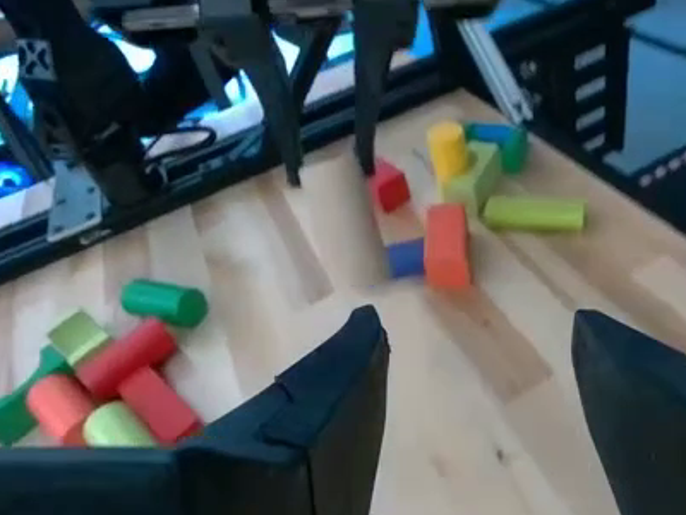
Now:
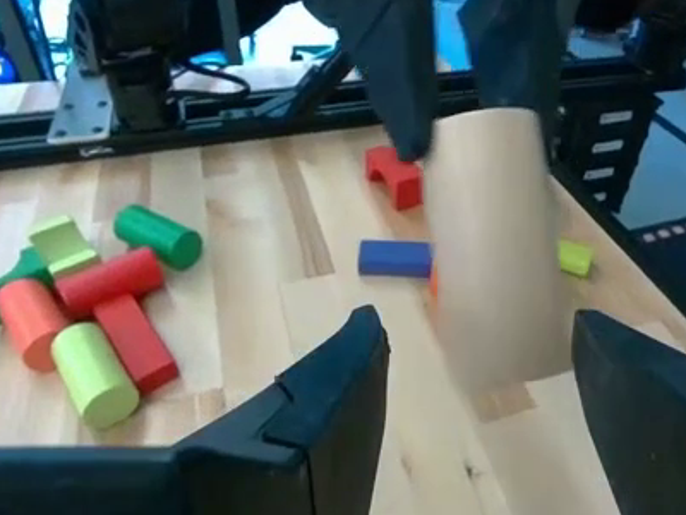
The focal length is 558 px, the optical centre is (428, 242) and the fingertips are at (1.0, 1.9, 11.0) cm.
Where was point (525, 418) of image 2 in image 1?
[545, 387]
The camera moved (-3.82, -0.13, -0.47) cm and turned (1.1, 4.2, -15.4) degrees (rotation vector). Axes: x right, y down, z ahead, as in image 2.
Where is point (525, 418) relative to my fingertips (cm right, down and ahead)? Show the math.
Same point in image 1: (545, 387)
Lens distortion: small
Corrected for the turn = (545, 387) rotated by (-1.1, -4.2, 15.4) degrees = (460, 417)
Parallax in x = 460 - 525 = -65 px
Pixels from centre = 460 - 428 = 32 px
Depth = (focal length × move right - pixels from centre × move ahead) / parallax = (558 × (-3.82) - 32 × (-0.47)) / (-65) = (-2131.56 - (-15.04)) / (-65) = -2116.52 / (-65) = 32.6 cm
Right of the camera = (x - centre x) × depth / focal length = (525 - 428) × 32.6 / 558 = 5.7 cm
Down from the camera = (y - centre y) × depth / focal length = (418 - 242) × 32.6 / 558 = 10.3 cm
Offset = (right, down, depth) - fingertips = (5.7, 10.3, 32.6) - (1.0, 1.9, 11.0) = (4.7, 8.4, 21.6) cm
Between the fingers? no
